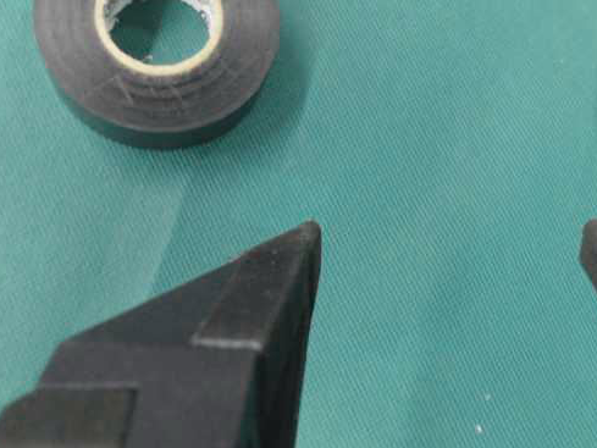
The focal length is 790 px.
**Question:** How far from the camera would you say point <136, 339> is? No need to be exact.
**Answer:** The camera is 9 centimetres from point <136, 339>.

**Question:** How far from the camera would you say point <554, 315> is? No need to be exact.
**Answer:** The camera is 25 centimetres from point <554, 315>.

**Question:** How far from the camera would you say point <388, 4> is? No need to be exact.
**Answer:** The camera is 27 centimetres from point <388, 4>.

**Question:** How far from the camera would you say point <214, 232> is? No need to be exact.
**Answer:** The camera is 24 centimetres from point <214, 232>.

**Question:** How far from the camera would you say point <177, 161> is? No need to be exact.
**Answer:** The camera is 24 centimetres from point <177, 161>.

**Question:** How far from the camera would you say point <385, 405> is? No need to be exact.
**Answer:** The camera is 24 centimetres from point <385, 405>.

